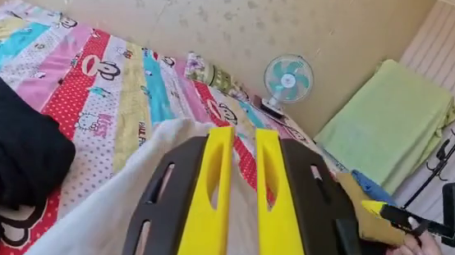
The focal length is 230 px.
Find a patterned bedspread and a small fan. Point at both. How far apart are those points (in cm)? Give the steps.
Patterned bedspread: pixel (108, 93), depth ≈ 86.2 cm
Small fan: pixel (289, 79), depth ≈ 197.7 cm
Gap in the image plane ≈ 99.5 cm
Depth gap = 197.7 − 86.2 = 111.5 cm
Distance = √(gap in the image plane² + depth gap²) = √(99.5² + 111.5²) = 149.4 cm
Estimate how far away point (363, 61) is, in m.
2.698
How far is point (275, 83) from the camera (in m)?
2.040
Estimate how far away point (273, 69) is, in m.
2.003
